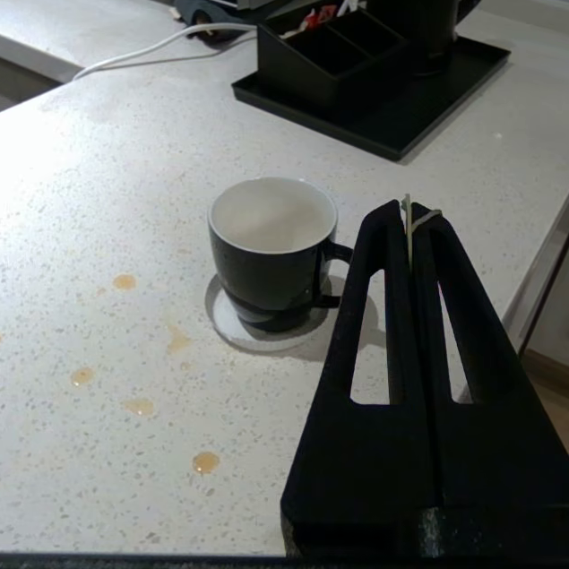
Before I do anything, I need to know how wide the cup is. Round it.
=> The cup: about 9 centimetres.
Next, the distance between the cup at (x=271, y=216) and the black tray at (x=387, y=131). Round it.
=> Looks like 30 centimetres.
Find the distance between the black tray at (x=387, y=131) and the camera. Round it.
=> It's roughly 69 centimetres from the lens.
